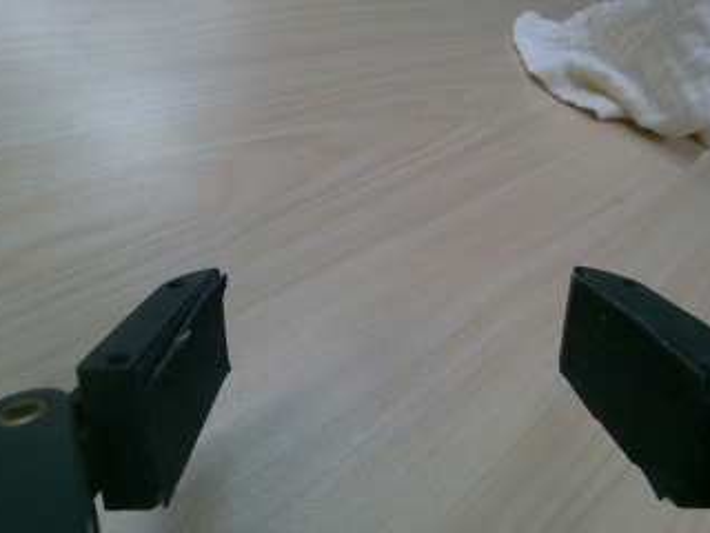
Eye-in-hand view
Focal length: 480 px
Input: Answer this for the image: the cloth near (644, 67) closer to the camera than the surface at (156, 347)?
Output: No.
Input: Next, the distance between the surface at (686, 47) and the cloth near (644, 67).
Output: ~0.9 inches.
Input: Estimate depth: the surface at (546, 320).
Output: ~7.3 inches.
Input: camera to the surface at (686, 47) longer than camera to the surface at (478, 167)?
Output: Yes.
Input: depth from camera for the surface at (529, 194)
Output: ~9.3 inches.
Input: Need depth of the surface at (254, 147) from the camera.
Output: ~8.1 inches.
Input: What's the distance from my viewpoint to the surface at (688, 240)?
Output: ~9.6 inches.
